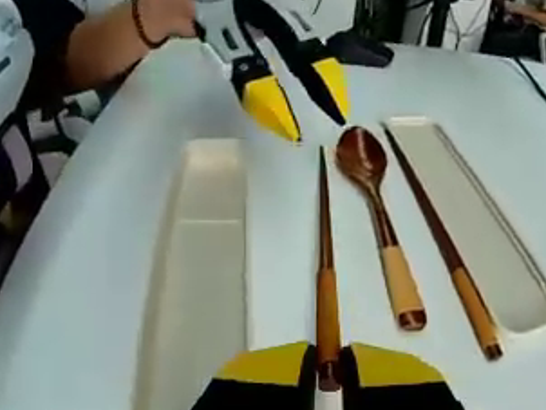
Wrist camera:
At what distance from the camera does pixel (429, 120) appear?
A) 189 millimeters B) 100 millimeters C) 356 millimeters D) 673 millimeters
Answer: C
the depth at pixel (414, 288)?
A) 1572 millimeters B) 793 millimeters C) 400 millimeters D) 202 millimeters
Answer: D
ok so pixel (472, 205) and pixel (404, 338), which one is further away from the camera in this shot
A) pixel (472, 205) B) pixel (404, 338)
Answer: A
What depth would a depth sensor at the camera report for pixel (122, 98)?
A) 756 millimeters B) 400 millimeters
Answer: B
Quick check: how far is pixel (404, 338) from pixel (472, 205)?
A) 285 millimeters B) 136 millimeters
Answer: B
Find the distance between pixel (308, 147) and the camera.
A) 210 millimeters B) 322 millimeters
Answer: B
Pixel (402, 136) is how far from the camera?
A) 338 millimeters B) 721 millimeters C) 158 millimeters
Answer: A
